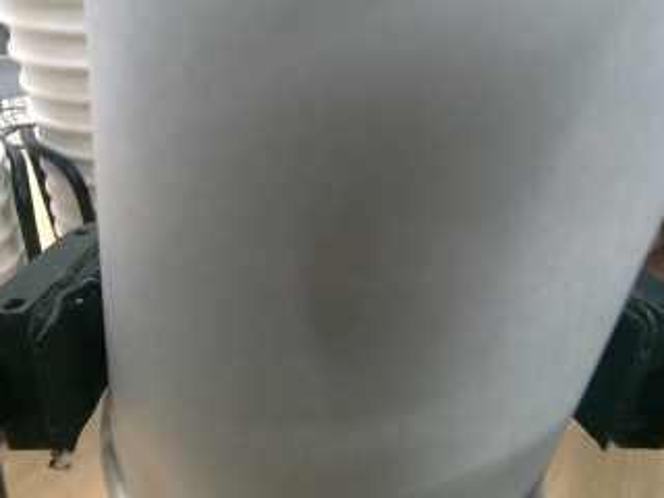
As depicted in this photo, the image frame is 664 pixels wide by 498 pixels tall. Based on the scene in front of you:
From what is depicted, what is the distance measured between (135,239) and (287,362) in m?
0.023

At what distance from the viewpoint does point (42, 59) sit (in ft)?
0.597

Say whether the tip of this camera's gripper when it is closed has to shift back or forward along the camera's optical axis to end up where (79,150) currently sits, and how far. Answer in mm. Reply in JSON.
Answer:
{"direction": "forward", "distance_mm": 93}

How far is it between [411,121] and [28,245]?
0.211 meters

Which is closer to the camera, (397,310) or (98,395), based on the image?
(397,310)

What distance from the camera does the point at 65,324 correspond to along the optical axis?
0.066 metres

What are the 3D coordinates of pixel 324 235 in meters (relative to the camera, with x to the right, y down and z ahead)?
(-0.001, -0.001, 0.045)

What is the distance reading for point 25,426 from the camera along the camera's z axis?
65 mm

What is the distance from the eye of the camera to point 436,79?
4.1 cm

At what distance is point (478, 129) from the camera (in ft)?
0.141

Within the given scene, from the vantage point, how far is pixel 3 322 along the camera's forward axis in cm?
6.0

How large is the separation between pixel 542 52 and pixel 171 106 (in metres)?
0.035

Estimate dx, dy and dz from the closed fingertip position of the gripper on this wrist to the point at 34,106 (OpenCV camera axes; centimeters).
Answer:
(-14.1, -7.0, 9.0)

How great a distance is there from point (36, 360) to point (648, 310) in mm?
90

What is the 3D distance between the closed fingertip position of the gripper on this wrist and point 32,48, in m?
0.170

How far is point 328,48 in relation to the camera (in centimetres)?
3.9

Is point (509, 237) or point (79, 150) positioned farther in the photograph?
point (79, 150)

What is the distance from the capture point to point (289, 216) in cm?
4.4

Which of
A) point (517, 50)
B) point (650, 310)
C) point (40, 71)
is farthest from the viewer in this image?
point (40, 71)

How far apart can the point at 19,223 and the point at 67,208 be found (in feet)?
0.118

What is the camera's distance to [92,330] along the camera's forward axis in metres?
0.073

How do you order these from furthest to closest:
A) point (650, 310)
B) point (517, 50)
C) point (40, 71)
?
point (40, 71) > point (650, 310) > point (517, 50)

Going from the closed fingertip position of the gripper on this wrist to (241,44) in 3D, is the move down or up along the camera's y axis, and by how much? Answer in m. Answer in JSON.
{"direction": "up", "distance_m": 0.020}

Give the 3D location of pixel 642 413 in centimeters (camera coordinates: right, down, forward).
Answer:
(4.8, 2.6, 7.5)

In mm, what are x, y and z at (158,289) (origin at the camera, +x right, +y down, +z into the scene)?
(-21, 5, 52)

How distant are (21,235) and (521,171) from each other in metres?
0.223
